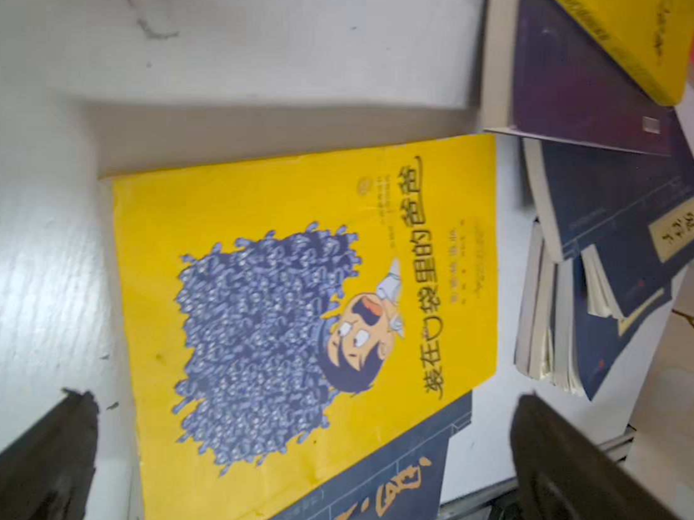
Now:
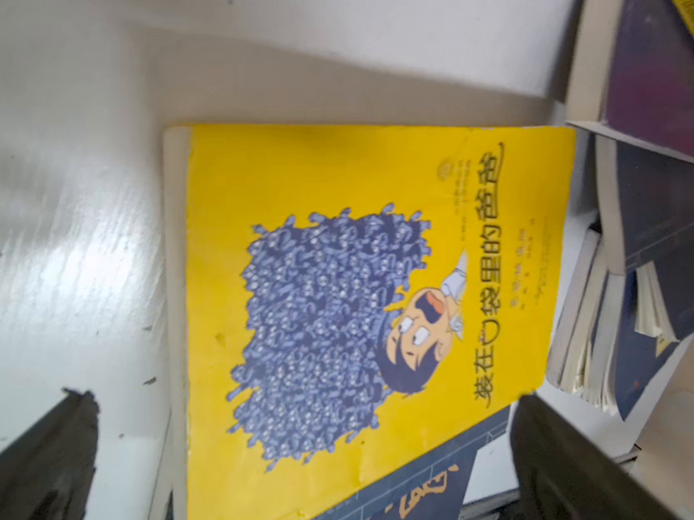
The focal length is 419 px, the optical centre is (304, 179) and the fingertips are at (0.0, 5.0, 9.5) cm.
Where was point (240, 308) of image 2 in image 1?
[177, 329]
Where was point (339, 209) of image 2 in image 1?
[263, 232]
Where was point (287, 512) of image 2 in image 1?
[245, 512]
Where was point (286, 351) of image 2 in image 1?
[226, 364]
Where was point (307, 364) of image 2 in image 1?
[250, 374]
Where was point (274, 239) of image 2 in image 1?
[203, 265]
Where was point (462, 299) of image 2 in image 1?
[399, 300]
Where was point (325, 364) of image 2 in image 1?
[267, 372]
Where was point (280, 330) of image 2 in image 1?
[219, 346]
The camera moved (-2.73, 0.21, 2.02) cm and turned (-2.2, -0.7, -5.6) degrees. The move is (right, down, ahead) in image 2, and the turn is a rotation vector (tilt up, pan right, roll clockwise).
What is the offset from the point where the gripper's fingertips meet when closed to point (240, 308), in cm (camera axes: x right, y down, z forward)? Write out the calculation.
In image 1: (177, 329)
Lens distortion: small
With the camera's turn undone = (177, 329) rotated by (2.2, 0.7, 5.6) degrees = (171, 298)
Parallax in x = 171 − 240 = -69 px
Pixels from centre = 171 − 304 = -133 px
Depth = (focal length × move right − pixels from centre × move ahead) / parallax = (419 × (-2.73) − (-133) × 2.02) / (-69) = (-1143.87 − (-268.66)) / (-69) = -875.21 / (-69) = 12.7 cm
Right of the camera ≈ -1.9 cm
Down from the camera ≈ 3.6 cm
From the fingertips = (right, down, depth) − fingertips = (-1.9, 3.6, 12.7) − (0.0, 5.0, 9.5) = (-1.9, -1.4, 3.2) cm
Between the fingers? no
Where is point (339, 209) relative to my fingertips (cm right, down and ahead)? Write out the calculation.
In image 1: (263, 232)
Lens distortion: small
With the camera's turn undone = (263, 232) rotated by (2.2, 0.7, 5.6) degrees = (264, 212)
Parallax in x = 264 − 339 = -75 px
Pixels from centre = 264 − 304 = -40 px
Depth = (focal length × move right − pixels from centre × move ahead) / parallax = (419 × (-2.73) − (-40) × 2.02) / (-75) = (-1143.87 − (-80.8)) / (-75) = -1063.07 / (-75) = 14.2 cm
Right of the camera = (x − centre x) × depth / focal length = (339 − 304) × 14.2 / 419 = 1.2 cm
Down from the camera = (y − centre y) × depth / focal length = (209 − 179) × 14.2 / 419 = 1.0 cm
From the fingertips = (right, down, depth) − fingertips = (1.2, 1.0, 14.2) − (0.0, 5.0, 9.5) = (1.2, -4.0, 4.7) cm
Between the fingers? no
